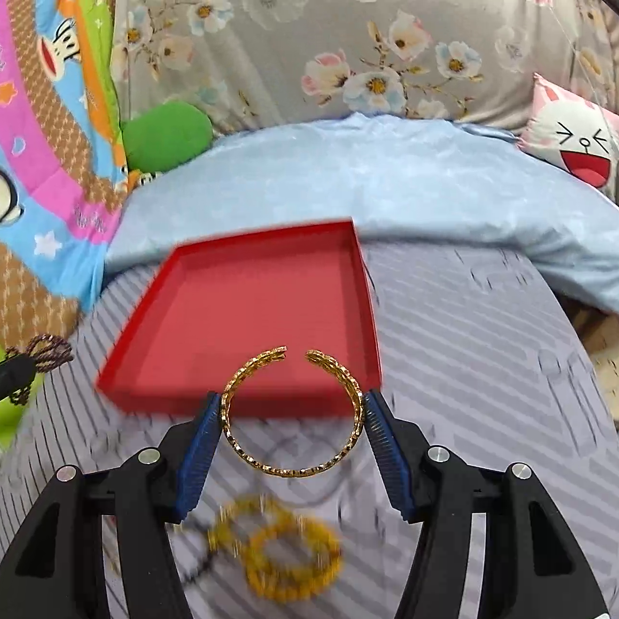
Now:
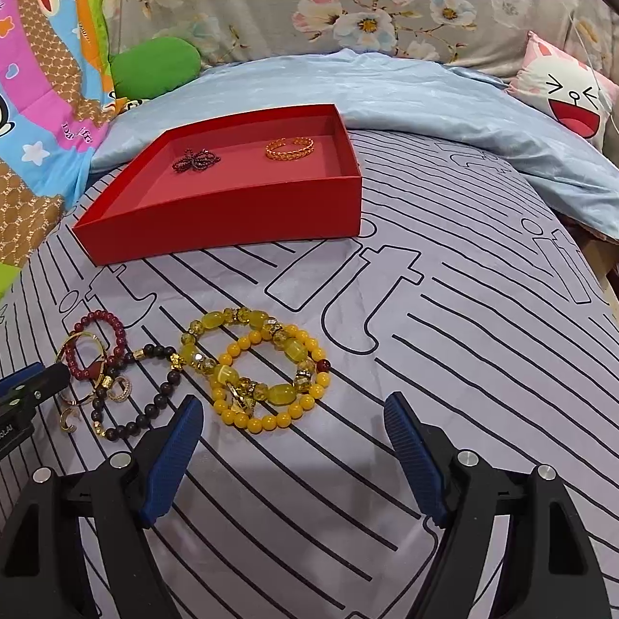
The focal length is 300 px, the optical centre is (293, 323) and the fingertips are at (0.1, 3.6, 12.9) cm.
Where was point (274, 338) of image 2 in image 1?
[296, 527]
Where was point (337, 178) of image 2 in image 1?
[360, 374]
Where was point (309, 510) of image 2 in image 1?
out of view
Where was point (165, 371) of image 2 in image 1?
[203, 544]
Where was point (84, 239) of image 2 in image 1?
[106, 396]
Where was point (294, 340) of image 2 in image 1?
[313, 535]
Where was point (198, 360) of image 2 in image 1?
[232, 540]
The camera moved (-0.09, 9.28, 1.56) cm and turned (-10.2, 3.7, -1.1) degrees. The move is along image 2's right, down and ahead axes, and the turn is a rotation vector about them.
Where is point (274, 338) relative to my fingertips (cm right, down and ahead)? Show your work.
In image 1: (296, 527)
Lens distortion: too large to triangulate
Depth by eye ≈ 16.7 cm
Right of the camera = (x - centre x) * depth / focal length = (274 - 293) * 16.7 / 300 = -1.1 cm
Down from the camera = (y - centre y) * depth / focal length = (338 - 323) * 16.7 / 300 = 0.8 cm
From the fingertips = (right, down, depth) - fingertips = (-1.1, 0.8, 16.7) - (0.1, 3.6, 12.9) = (-1.2, -2.8, 3.8) cm
Would closing now pinch that exact spot? no
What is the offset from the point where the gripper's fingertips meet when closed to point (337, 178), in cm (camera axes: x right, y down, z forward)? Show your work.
In image 1: (360, 374)
Lens distortion: too large to triangulate
Depth by eye ≈ 17.0 cm
Right of the camera ≈ 2.7 cm
Down from the camera ≈ -9.1 cm
From the fingertips = (right, down, depth) - fingertips = (2.7, -9.1, 17.0) - (0.1, 3.6, 12.9) = (2.6, -12.7, 4.1) cm
Would closing now pinch that exact spot? no
